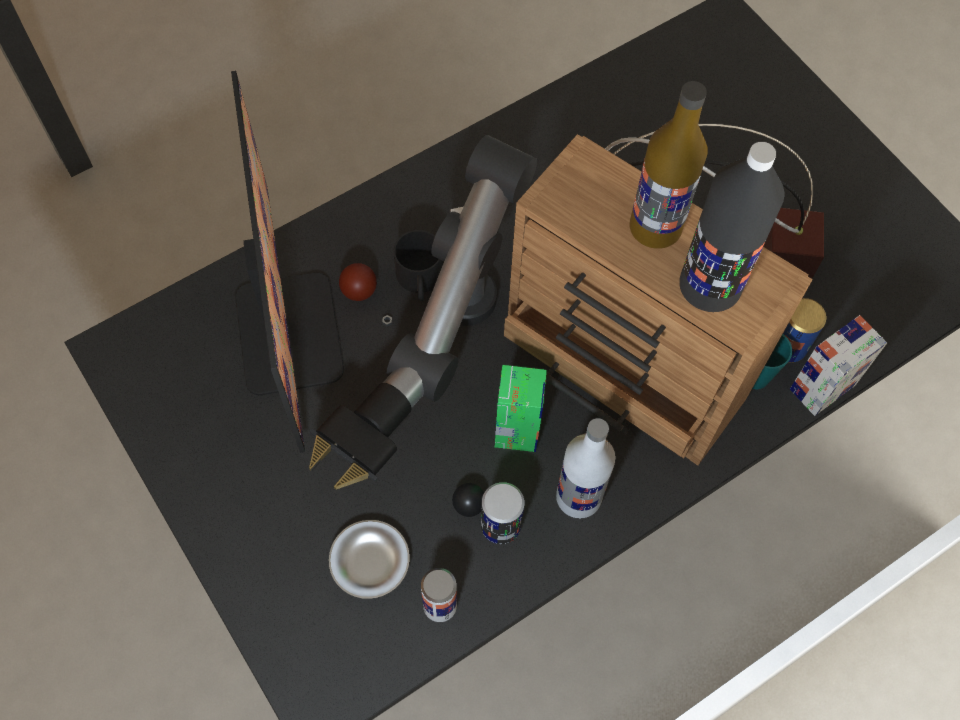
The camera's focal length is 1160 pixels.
(1) From the camera, how far is the spot at (x=61, y=210)? Roughly is fine. Write numbers in words.
Solution: Three hundred fourteen centimetres
(2) From the camera, how far is the can near (x=804, y=327)? Roughly is fine. Write numbers in words.
Solution: One hundred ninety-three centimetres
(3) From the camera, how far is the bottle near (x=670, y=173)? Roughly is fine. Write numbers in words.
Solution: One hundred forty-eight centimetres
